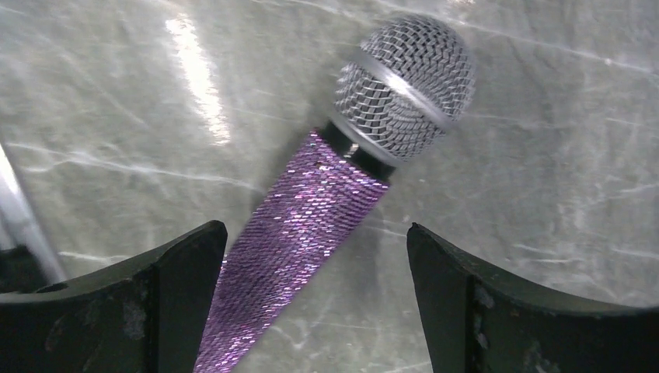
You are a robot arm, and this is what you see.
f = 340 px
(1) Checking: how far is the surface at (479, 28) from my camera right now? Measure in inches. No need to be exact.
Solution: 6 in.
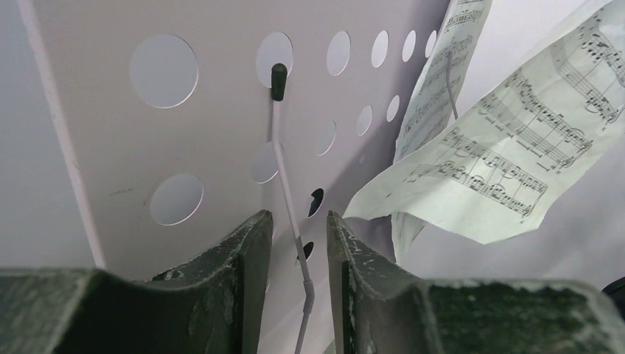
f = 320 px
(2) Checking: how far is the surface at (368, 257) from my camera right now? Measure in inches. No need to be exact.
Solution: 4 in.
